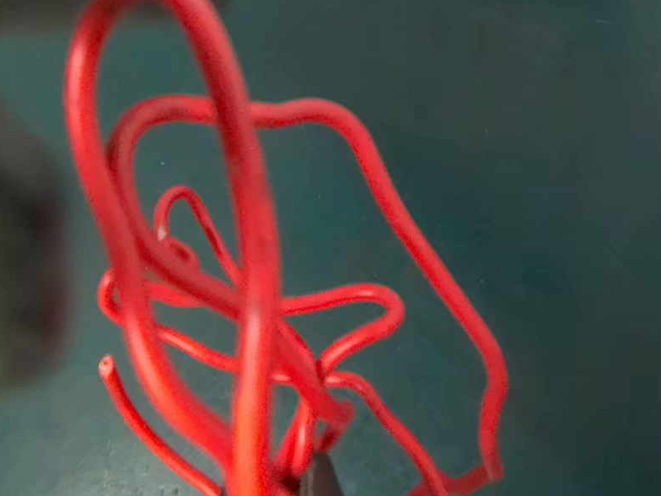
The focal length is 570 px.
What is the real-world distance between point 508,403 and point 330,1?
20.6 centimetres

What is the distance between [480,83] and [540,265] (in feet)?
0.275

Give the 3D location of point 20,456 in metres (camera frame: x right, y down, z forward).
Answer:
(-0.135, 0.083, 0.249)

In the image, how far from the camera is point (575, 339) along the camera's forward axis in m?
0.218

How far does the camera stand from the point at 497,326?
8.86 inches

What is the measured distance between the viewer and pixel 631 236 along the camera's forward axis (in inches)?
8.87

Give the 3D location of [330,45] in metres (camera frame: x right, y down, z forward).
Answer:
(0.000, -0.101, 0.290)

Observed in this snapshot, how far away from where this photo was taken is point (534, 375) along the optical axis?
217 millimetres

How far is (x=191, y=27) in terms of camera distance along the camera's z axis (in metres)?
0.065

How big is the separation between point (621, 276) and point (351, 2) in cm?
17.9

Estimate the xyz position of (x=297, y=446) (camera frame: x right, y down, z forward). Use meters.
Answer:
(-0.006, 0.029, 0.095)

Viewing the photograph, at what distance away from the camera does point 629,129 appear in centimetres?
23.9

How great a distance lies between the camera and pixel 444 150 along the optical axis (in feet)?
0.834

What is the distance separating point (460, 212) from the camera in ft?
0.797

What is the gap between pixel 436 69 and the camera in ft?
0.883
